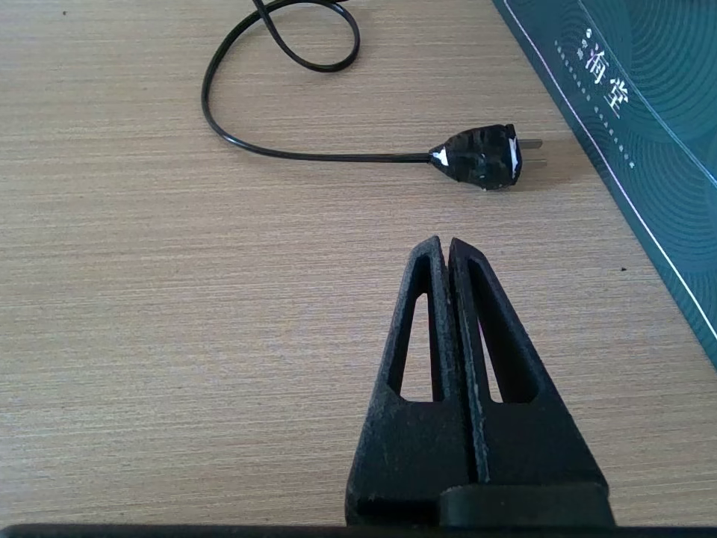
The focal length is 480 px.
The picture puts the point at 197,147 at a depth of 25.6 centimetres.
Between the point at 180,206 and the point at 243,463, the greater distance from the camera belongs to the point at 180,206.
Of the point at 134,229 and the point at 231,471, the one nearer the lens is the point at 231,471.
The real-world distance between the point at 231,471 and the point at 569,243 is approximately 18.0 centimetres.
In this image, the depth of the point at 331,273 is roughly 22.4 centimetres.
Looking through the camera, the point at 569,243 is about 22.7 centimetres away.
